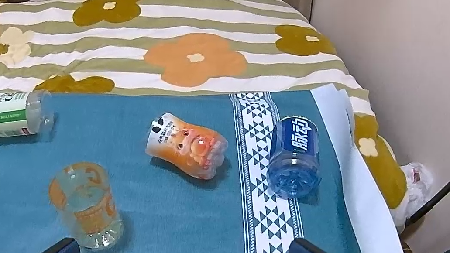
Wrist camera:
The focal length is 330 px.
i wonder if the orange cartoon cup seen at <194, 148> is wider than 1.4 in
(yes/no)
yes
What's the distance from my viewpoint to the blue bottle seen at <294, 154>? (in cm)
around 35.2 cm
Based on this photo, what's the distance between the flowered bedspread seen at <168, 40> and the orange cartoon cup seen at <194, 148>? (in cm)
around 71.0 cm
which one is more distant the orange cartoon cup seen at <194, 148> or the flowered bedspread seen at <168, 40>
the flowered bedspread
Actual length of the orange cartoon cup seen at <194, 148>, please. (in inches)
around 3.7 in
